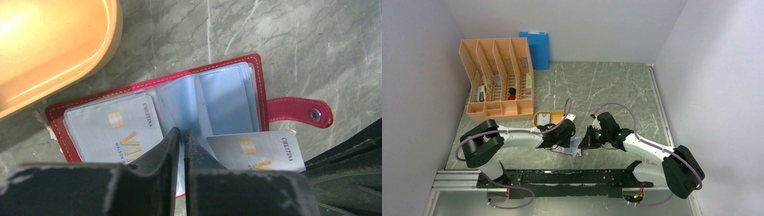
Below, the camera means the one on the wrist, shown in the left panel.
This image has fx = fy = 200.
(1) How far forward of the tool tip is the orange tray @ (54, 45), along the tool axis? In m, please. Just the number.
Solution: 0.025
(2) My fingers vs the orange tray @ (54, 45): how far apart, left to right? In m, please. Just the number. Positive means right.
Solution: -0.079
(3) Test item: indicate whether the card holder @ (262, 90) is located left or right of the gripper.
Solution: right
